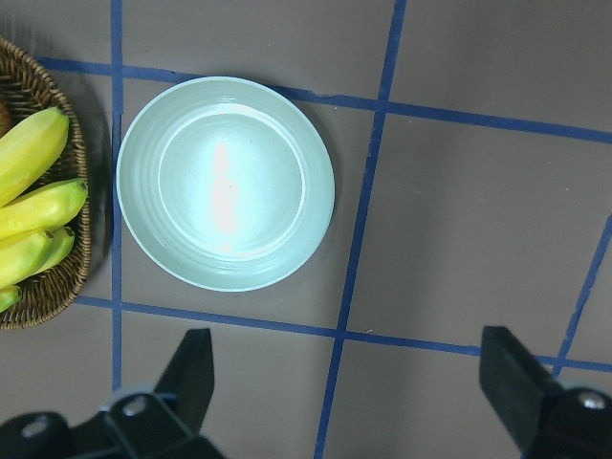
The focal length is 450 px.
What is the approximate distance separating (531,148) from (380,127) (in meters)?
0.141

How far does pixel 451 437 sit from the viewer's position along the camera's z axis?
0.515 metres

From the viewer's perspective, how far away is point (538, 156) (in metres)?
0.412

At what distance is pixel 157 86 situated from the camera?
0.401 meters

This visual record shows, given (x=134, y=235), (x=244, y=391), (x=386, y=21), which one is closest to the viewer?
(x=386, y=21)

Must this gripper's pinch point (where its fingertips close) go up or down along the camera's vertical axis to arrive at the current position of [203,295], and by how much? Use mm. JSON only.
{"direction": "down", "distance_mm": 31}

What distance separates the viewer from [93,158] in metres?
0.422

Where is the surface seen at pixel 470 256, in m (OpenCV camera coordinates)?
(0.156, 0.028, 0.444)

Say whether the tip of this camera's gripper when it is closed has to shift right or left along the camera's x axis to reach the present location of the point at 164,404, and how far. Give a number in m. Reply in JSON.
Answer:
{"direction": "left", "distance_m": 0.046}

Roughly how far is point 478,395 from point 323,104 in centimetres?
35.7

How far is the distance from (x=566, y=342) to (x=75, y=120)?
0.523 metres

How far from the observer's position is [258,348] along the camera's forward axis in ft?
1.582

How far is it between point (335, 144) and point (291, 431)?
13.08 inches

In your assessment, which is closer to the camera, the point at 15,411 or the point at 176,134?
the point at 176,134

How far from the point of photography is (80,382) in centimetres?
50.2

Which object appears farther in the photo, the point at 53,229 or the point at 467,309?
the point at 467,309

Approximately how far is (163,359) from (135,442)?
0.436 meters

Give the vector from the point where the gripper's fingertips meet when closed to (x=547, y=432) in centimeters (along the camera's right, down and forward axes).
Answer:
(3.4, 0.1, -7.3)

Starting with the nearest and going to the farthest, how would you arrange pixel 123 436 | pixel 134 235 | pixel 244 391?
pixel 123 436 → pixel 134 235 → pixel 244 391

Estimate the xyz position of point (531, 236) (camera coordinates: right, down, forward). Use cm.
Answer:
(21.3, 0.8, 43.6)

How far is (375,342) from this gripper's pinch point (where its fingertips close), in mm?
333

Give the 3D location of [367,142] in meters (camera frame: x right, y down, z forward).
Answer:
(0.050, -0.079, 0.412)

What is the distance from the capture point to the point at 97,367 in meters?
0.495

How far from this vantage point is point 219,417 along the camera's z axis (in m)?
0.512

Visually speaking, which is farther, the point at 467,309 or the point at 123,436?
the point at 467,309

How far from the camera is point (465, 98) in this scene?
1.305 feet

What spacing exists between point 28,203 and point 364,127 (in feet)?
0.966
